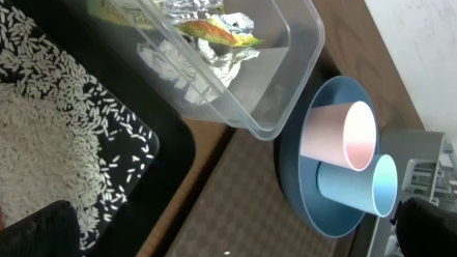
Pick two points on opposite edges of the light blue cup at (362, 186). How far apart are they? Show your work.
Actual size ≈ 10.3 cm
Endpoints: (318, 186), (397, 186)
Size in the image = 397 - 318 = 79 px
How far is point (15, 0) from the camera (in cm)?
22.2
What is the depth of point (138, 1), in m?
0.181
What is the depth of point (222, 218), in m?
0.345
